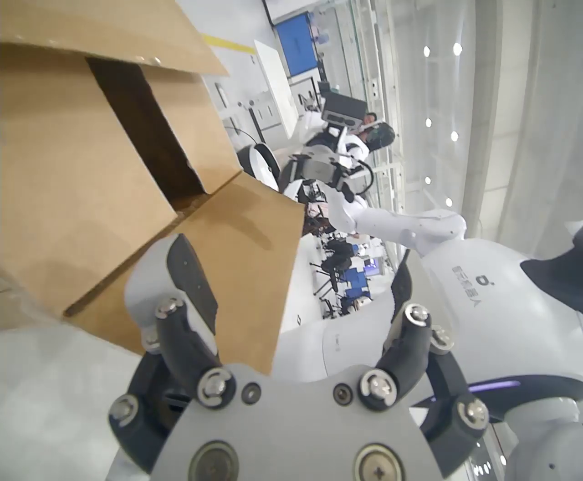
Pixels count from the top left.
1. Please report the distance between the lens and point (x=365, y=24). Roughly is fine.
494 centimeters
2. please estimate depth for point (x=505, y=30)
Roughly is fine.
392 centimeters
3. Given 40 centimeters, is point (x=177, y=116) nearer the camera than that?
Yes
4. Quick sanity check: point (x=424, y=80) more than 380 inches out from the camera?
No
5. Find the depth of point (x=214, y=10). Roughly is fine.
239 centimeters
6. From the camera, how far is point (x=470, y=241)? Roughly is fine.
42 centimeters
